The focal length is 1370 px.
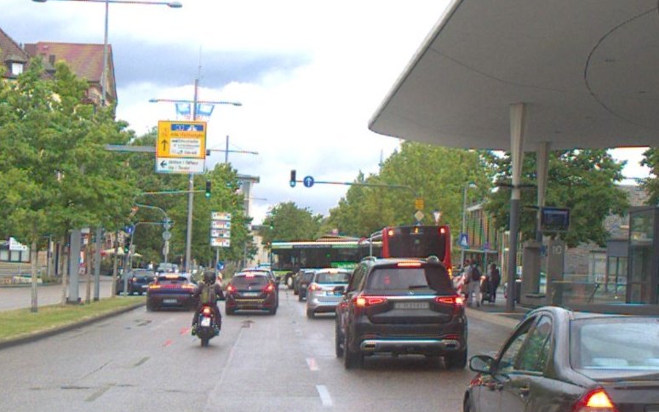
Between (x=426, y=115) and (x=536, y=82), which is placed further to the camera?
(x=426, y=115)

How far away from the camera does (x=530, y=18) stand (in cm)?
3486

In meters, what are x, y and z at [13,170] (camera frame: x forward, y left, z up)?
(38.16, 8.88, 0.97)

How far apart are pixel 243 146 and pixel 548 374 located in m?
44.5

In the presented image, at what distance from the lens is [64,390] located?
18487mm

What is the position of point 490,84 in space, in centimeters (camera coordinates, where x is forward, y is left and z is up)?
(4551, -518, 373)

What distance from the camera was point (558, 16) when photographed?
112 ft

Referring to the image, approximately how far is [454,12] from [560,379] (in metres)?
28.3

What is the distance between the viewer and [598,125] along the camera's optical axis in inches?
2195

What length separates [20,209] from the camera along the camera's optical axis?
1485 inches

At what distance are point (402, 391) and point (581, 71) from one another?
80.1 ft

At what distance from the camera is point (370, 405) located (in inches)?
672

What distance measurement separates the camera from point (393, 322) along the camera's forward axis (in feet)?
73.2

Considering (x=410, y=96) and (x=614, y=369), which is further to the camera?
(x=410, y=96)

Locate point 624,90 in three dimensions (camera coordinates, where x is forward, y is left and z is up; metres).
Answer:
(45.27, -9.37, 3.49)

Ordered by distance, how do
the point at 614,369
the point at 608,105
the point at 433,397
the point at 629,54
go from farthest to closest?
the point at 608,105, the point at 629,54, the point at 433,397, the point at 614,369

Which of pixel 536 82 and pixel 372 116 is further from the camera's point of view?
pixel 372 116

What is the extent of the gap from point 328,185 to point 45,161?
30.5 meters

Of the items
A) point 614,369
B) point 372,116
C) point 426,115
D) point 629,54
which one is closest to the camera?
point 614,369

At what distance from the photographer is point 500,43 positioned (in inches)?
1530

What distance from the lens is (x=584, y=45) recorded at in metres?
37.2

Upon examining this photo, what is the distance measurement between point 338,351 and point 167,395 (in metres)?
9.98

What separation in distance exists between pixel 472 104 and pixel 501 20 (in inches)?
591
